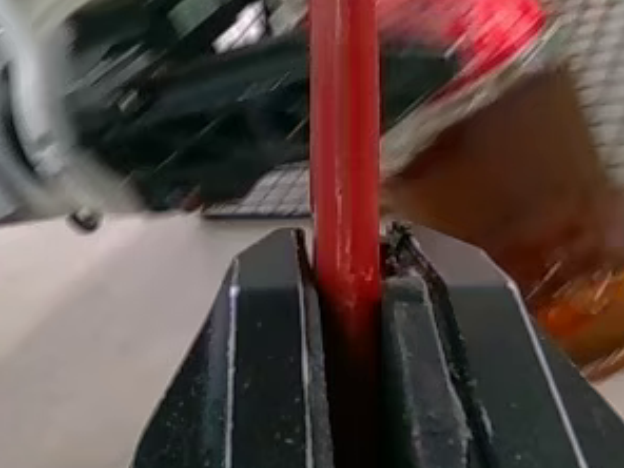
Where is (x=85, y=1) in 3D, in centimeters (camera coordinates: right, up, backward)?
(-5.9, 6.1, -21.2)

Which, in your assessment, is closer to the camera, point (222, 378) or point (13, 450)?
point (222, 378)

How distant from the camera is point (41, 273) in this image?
0.47m

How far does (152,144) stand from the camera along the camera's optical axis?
0.19 meters

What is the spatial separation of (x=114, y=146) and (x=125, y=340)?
0.19 m

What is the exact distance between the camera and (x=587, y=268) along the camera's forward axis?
21.2 cm

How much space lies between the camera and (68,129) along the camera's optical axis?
8.35 inches

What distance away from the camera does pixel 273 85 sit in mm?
169

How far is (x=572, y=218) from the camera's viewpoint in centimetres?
20.7

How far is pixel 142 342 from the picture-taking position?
36.7 cm

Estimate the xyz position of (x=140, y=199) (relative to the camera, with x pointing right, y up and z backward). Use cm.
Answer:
(-4.5, 0.9, -21.6)

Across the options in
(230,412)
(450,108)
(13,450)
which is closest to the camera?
(230,412)

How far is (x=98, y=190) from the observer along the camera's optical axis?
0.22 metres

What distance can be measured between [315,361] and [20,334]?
393mm

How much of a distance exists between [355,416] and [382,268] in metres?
0.02

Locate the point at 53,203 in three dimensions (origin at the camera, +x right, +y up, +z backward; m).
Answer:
(-0.078, 0.009, -0.247)

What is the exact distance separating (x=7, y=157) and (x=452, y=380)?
20.3 centimetres

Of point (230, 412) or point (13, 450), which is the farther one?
point (13, 450)

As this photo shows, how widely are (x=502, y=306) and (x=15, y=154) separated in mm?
198

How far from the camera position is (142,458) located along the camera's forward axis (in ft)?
0.21

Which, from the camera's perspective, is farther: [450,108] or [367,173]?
[450,108]

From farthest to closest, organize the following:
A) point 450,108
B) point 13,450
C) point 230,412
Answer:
point 13,450
point 450,108
point 230,412
